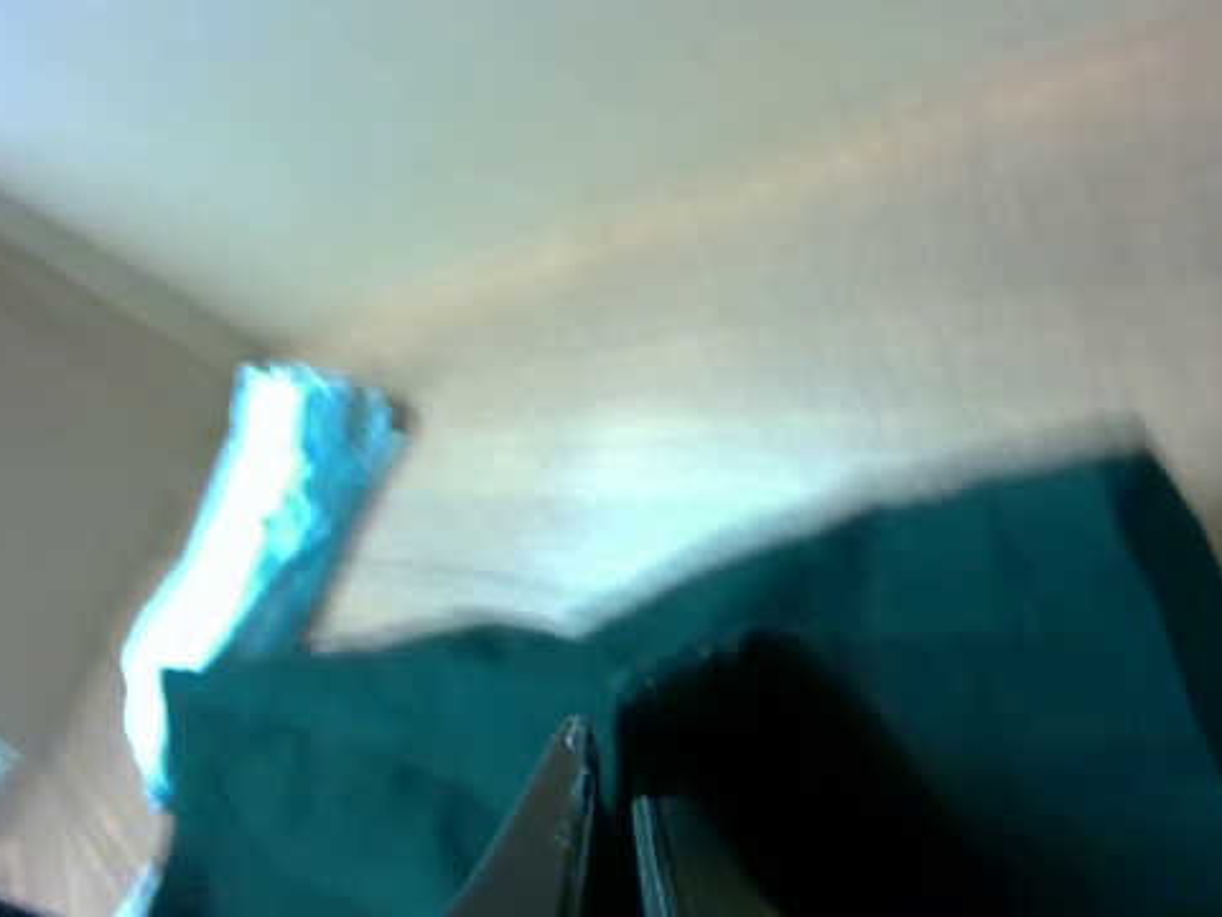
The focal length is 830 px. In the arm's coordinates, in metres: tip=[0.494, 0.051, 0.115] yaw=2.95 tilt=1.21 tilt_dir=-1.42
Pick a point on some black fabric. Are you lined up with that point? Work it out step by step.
Black fabric: at (1011, 610)
Where the gripper would land if lowered vertically: (1043, 910)
Error right in the image ≈ 0.016 m (as if seen from straight overhead; perspective puts the point's pixel left of the landing spot)
Error up in the image ≈ 0.058 m
Image right, in the arm's axes = (cos(yaw), sin(yaw)) = (cos(2.95), sin(2.95)) = (-0.982, 0.190)
Image up, in the arm's axes = (-sin(yaw), cos(yaw)) = (-0.190, -0.982)
Move = error right * image right + error up * image up = 0.016 * (-0.982, 0.190) + 0.058 * (-0.190, -0.982) = (-0.027, -0.054) m
Target = tip + move = (0.494, 0.051) + (-0.027, -0.054) = (0.467, -0.003) m
Length of the move = sqrt((-0.027)^2 + (-0.054)^2) = 0.060 m
Lined up (within 0.02 m)? 0.060 >= 0.02, so no
